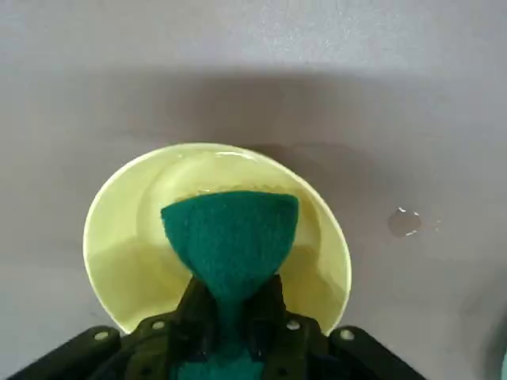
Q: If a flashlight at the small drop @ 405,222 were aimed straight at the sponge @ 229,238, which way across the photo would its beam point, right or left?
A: Left
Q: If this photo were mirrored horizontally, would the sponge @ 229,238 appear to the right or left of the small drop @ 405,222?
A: Right
